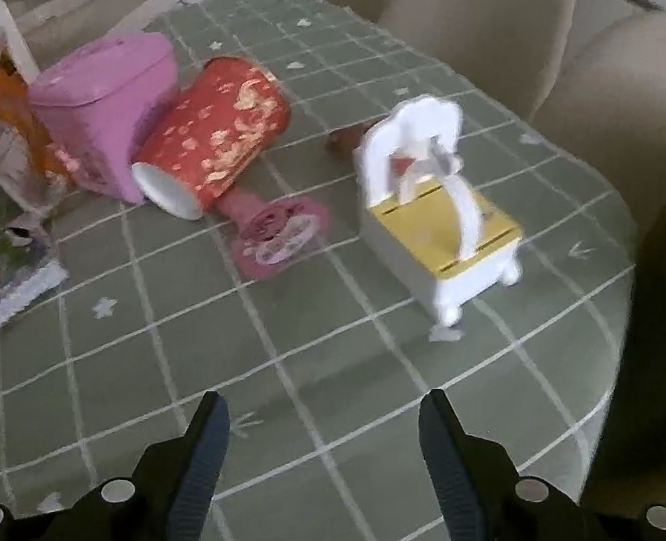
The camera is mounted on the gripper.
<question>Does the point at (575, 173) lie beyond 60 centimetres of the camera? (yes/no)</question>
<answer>no</answer>
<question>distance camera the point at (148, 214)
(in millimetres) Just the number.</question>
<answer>270</answer>
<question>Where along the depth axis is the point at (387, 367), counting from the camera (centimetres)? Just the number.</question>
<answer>19.9</answer>
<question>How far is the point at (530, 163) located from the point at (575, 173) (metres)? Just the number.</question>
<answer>0.033</answer>
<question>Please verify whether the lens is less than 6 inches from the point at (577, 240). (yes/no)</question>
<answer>no</answer>
